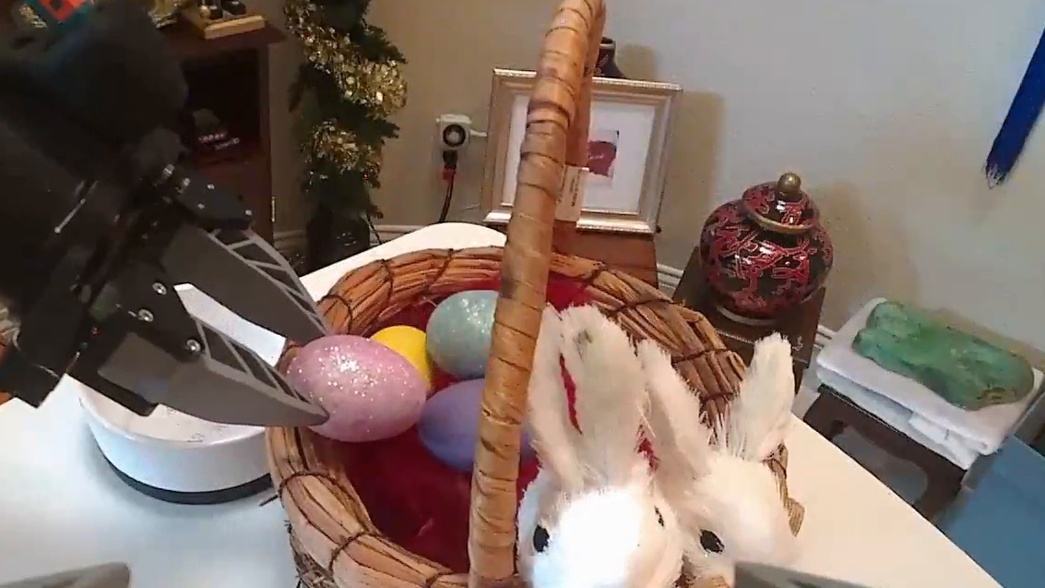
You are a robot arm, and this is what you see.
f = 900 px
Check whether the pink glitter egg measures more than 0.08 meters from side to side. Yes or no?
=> No
